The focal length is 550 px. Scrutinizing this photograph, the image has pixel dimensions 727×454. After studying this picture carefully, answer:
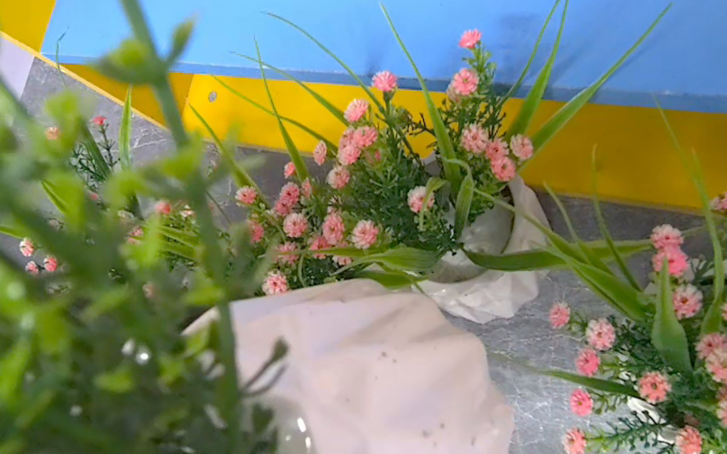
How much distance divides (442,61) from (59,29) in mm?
286

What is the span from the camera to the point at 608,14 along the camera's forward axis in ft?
0.748

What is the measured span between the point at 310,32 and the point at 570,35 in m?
0.129

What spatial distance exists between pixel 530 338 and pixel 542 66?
0.175 metres

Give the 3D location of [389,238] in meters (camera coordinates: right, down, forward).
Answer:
(0.011, 0.006, 0.222)

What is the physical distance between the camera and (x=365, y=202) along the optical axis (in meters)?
0.233

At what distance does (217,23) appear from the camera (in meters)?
0.326

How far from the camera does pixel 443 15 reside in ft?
0.857

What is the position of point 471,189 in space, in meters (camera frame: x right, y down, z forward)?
(0.045, -0.013, 0.229)

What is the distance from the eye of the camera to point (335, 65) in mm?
282

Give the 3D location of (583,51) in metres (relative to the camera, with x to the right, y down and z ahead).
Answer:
(0.089, -0.065, 0.229)

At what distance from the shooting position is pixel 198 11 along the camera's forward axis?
0.335 meters

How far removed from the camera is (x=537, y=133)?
242 mm

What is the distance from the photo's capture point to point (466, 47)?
0.228 m

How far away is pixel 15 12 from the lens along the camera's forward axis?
38.9 centimetres
